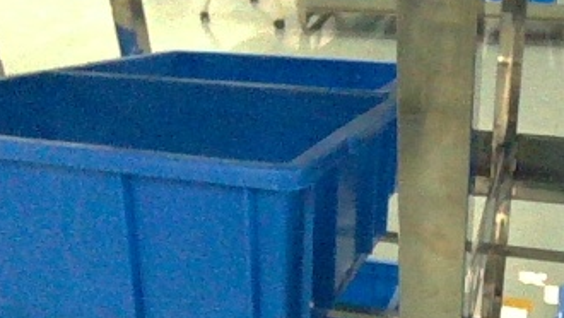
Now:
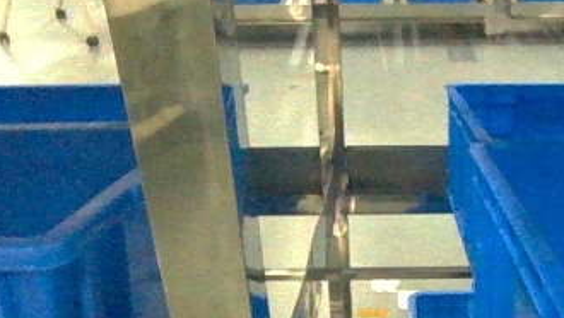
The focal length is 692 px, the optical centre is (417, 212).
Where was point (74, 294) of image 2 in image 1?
[300, 219]
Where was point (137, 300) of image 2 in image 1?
[339, 237]
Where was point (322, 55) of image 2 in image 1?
[504, 48]
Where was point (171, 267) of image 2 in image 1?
[409, 189]
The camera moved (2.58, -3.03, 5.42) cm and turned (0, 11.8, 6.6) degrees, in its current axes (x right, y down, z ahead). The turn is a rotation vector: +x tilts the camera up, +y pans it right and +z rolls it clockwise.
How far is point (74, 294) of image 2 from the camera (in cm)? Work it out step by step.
In image 1: (300, 219)
Lens distortion: small
Corrected for the turn = (300, 219) rotated by (0, -11.8, -6.6) degrees = (148, 242)
Disparity in x = 148 - 74 = 74 px
Pixels from centre = 148 - 417 = -269 px
Depth = (focal length * move right - pixels from centre * move ahead) / disparity = (692 * 2.58 - (-269) * 5.42) / 74 = (1785.36 - (-1457.98)) / 74 = 3243.34 / 74 = 43.8 cm
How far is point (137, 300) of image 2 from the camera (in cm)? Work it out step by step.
In image 1: (339, 237)
Lens distortion: small
Corrected for the turn = (339, 237) rotated by (0, -11.8, -6.6) degrees = (193, 256)
Disparity in x = 193 - 137 = 56 px
Pixels from centre = 193 - 417 = -224 px
Depth = (focal length * move right - pixels from centre * move ahead) / disparity = (692 * 2.58 - (-224) * 5.42) / 56 = (1785.36 - (-1214.08)) / 56 = 2999.44 / 56 = 53.6 cm
